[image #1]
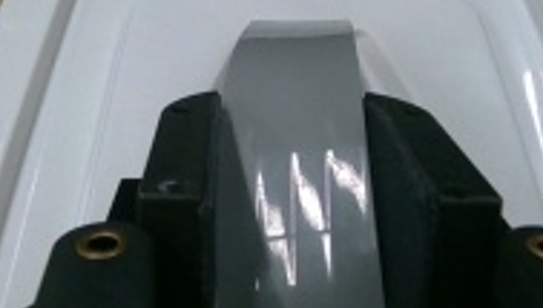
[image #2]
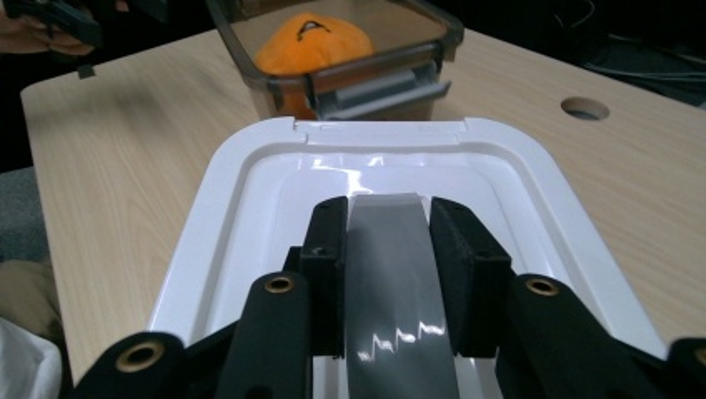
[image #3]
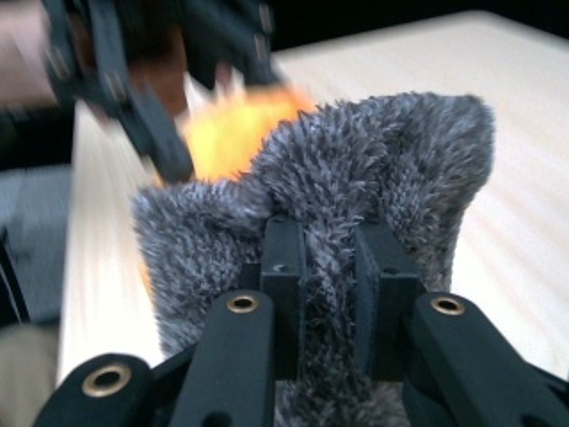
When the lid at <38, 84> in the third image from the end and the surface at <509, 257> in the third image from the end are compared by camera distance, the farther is the lid at <38, 84> in the third image from the end.
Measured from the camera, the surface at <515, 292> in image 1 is 0.069 m away.
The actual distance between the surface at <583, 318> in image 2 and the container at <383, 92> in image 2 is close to 0.204 m.
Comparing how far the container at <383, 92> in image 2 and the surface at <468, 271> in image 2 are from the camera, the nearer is the surface at <468, 271> in image 2.
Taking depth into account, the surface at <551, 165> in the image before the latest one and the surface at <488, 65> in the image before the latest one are 0.363 m apart.
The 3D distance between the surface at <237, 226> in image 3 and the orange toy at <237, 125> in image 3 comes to 0.069 m.
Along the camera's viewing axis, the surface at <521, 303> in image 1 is 0.067 m out.
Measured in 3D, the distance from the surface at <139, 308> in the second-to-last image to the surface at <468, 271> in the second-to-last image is 0.267 m.
